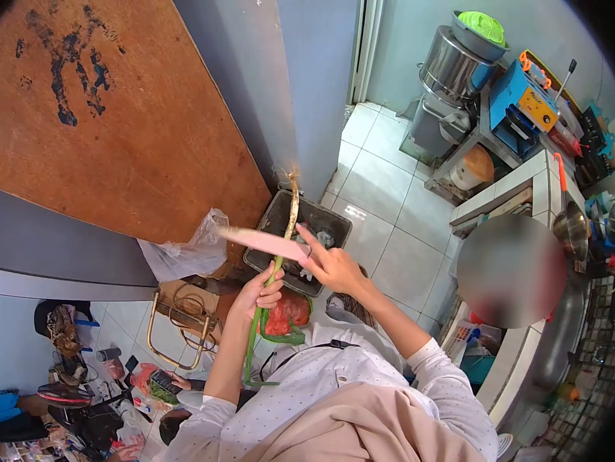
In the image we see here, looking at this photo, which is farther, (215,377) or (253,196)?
(253,196)

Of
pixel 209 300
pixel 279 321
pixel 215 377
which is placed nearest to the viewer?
pixel 215 377

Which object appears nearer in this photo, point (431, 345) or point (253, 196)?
point (431, 345)

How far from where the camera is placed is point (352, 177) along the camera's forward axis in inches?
57.35

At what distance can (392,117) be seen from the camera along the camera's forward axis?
5.153 feet

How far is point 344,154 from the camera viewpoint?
150.4 cm

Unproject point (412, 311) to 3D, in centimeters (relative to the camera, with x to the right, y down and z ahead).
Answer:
(63.0, 47.0, 125.4)

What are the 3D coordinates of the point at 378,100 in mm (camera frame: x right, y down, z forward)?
(553, -988, 1552)

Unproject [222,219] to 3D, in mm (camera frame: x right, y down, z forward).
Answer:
(-195, -27, 522)

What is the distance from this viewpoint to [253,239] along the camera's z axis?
1.286 feet

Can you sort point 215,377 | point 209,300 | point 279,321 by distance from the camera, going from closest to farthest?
point 215,377 < point 209,300 < point 279,321

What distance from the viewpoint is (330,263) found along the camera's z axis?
0.400m

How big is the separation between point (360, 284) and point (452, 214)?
1.349 m

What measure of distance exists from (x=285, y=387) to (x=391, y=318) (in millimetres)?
216

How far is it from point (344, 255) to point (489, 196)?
3.677 ft

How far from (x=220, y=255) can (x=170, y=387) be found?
837 millimetres

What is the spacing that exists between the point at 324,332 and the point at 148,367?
1602 millimetres

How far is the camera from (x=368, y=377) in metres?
0.262

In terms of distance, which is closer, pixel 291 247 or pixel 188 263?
pixel 291 247

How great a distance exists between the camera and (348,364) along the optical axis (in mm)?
302

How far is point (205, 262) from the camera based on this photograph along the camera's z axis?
50.8cm

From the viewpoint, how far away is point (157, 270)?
449 mm

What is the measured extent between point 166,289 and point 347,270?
0.698 meters
